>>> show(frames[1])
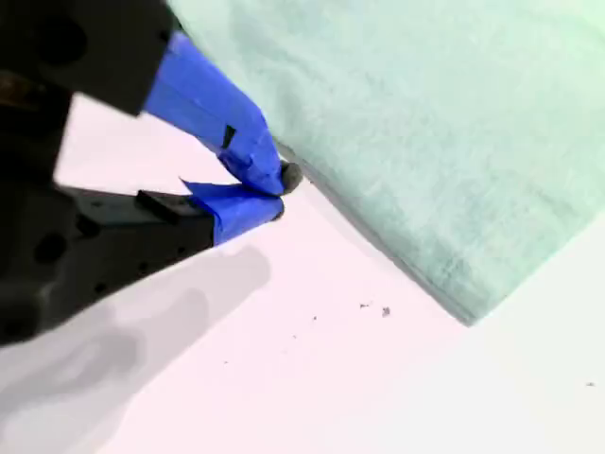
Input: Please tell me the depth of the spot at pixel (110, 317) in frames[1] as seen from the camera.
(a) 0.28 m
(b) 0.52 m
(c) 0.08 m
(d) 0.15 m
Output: (d)
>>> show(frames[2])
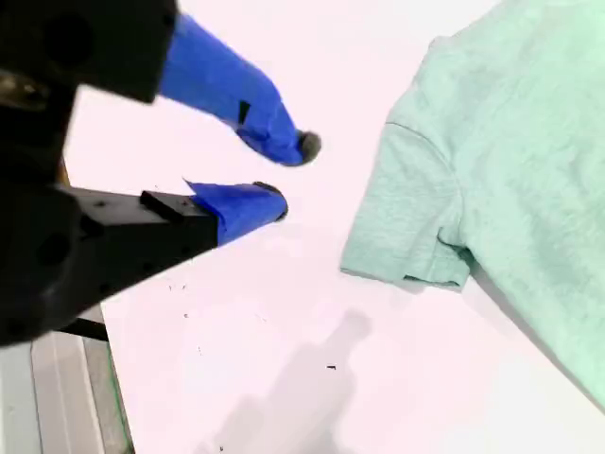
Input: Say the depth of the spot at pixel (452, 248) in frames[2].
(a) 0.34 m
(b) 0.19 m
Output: (b)
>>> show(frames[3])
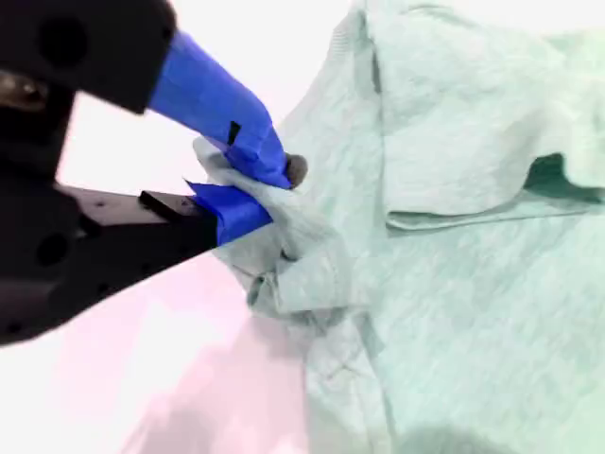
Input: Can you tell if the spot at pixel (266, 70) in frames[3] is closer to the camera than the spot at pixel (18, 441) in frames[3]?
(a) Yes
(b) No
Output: (a)
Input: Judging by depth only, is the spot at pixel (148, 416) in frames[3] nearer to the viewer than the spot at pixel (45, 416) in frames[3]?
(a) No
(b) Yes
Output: (b)
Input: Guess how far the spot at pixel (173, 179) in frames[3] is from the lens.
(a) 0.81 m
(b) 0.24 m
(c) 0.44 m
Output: (b)
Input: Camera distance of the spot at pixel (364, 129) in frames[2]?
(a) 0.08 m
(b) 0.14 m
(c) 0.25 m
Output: (c)
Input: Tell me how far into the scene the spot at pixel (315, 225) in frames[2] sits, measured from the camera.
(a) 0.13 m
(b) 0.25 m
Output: (b)
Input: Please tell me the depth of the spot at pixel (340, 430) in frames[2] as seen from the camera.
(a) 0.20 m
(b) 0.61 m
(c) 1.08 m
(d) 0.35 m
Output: (a)
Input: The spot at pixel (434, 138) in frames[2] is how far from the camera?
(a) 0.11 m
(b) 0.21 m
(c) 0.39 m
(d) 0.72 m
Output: (b)
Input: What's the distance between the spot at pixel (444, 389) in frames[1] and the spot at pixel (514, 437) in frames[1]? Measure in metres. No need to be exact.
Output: 0.02 m
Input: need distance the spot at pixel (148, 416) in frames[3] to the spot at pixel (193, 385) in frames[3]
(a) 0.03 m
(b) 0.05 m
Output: (a)
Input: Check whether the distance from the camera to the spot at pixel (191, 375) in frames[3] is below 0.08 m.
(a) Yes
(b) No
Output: (b)
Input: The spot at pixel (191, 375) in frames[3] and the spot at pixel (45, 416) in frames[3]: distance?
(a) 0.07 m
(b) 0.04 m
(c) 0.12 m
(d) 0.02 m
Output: (c)
